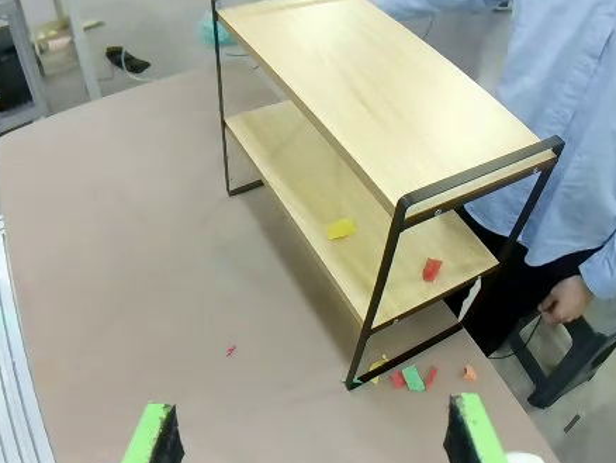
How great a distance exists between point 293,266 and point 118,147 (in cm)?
44.0

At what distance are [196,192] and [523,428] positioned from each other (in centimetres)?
64.8

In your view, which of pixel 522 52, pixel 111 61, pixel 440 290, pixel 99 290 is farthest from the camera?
pixel 111 61

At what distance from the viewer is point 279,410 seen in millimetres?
631

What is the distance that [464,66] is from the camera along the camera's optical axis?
2.826 m

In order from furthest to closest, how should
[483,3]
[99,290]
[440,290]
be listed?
[483,3] > [99,290] > [440,290]

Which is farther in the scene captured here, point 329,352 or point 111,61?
point 111,61

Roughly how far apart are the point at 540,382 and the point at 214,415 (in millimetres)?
1289

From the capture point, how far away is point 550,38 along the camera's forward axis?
0.583 m

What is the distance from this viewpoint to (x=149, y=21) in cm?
300.6

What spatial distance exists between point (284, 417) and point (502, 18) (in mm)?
3594

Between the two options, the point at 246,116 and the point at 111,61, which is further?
the point at 111,61

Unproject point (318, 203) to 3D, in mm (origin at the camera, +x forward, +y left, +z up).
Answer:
(645, -14, 36)

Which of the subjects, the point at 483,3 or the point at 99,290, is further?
the point at 483,3

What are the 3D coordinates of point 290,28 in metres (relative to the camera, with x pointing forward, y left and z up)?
(0.583, 0.019, 0.246)

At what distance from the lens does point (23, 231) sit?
79.4 centimetres

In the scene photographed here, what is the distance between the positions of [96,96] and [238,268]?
1.960m

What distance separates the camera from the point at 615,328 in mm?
1205

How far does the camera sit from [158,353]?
67.1 centimetres

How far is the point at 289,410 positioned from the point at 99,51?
2797mm

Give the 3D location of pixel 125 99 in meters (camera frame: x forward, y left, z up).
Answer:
(1.035, 0.393, 0.292)

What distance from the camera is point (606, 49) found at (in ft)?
1.715

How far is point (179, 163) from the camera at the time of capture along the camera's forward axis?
909 millimetres
